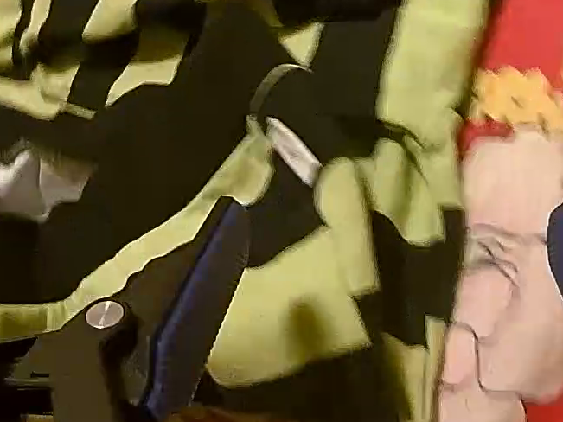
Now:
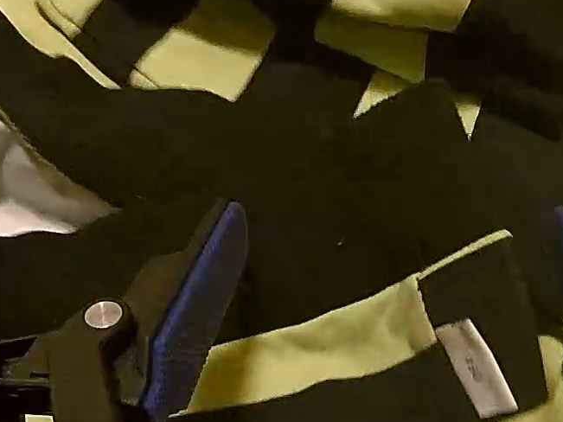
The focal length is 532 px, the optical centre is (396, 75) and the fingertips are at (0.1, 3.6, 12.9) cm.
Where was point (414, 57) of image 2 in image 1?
[268, 8]
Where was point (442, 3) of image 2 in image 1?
out of view
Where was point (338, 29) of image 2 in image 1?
[217, 14]
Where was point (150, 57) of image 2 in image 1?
[115, 86]
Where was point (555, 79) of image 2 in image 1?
out of view
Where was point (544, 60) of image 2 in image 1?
out of view
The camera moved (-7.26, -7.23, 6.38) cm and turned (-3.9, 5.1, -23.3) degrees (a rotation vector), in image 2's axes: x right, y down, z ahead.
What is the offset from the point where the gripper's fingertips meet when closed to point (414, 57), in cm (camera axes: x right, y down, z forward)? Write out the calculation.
In image 1: (268, 8)
Lens distortion: small
Without the rotation = (268, 8) rotated by (3.9, -5.1, 23.3) degrees = (262, -87)
Shift in x = 262 - 414 = -152 px
Pixels from centre = 262 - 396 = -134 px
Depth = (focal length × move right - pixels from centre × move ahead) / shift = (532 × (-7.26) - (-134) × 6.38) / (-152) = (-3862.32 - (-854.92)) / (-152) = -3007.4 / (-152) = 19.8 cm
Right of the camera = (x - centre x) × depth / focal length = (414 - 396) × 19.8 / 532 = 0.7 cm
Down from the camera = (y - centre y) × depth / focal length = (57 - 75) × 19.8 / 532 = -0.7 cm
Offset = (right, down, depth) - fingertips = (0.7, -0.7, 19.8) - (0.1, 3.6, 12.9) = (0.6, -4.3, 6.9) cm
Would closing now pinch that exact spot? no
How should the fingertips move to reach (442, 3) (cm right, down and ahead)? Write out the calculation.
In image 1: out of view, so can't triangulate
Estimated depth ≈ 17.3 cm
Right of the camera = (x - centre x) × depth / focal length = (442 - 396) × 17.3 / 532 = 1.5 cm
Down from the camera = (y - centre y) × depth / focal length = (3 - 75) × 17.3 / 532 = -2.3 cm
Offset = (right, down, depth) - fingertips = (1.5, -2.3, 17.3) - (0.1, 3.6, 12.9) = (1.4, -5.9, 4.4) cm
Would closing now pinch that exact spot? no
